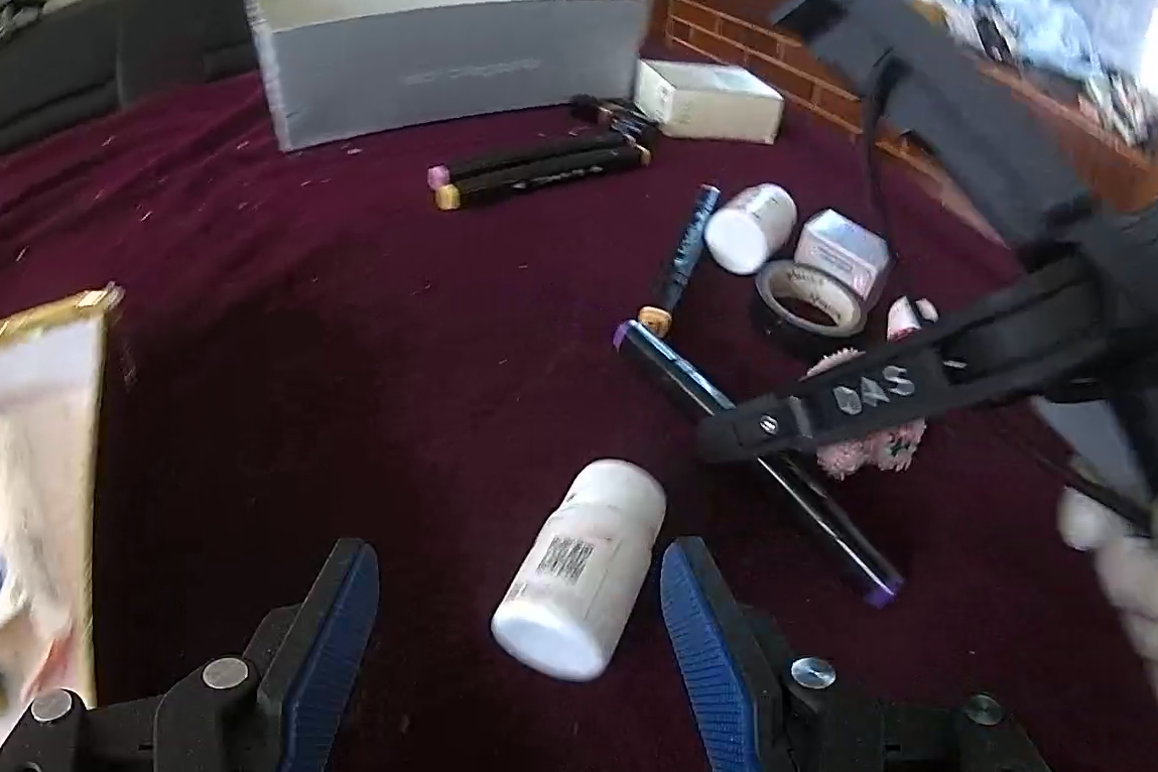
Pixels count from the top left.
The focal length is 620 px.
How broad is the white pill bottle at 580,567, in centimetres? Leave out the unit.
3.1

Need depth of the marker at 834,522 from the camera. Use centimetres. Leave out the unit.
18.4

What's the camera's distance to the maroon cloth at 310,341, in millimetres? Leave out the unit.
253

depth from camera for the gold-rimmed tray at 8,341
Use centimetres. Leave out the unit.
20.3

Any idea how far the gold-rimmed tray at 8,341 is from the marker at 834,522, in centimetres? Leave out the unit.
33.5

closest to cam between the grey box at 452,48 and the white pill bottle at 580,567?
white pill bottle

